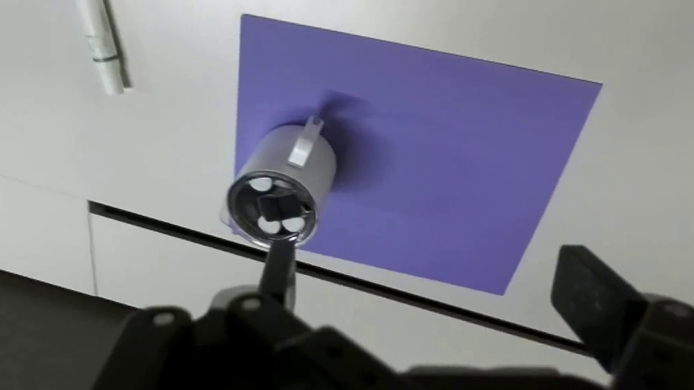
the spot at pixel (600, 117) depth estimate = 45.1 cm.
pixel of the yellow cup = Not found.
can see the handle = YES.
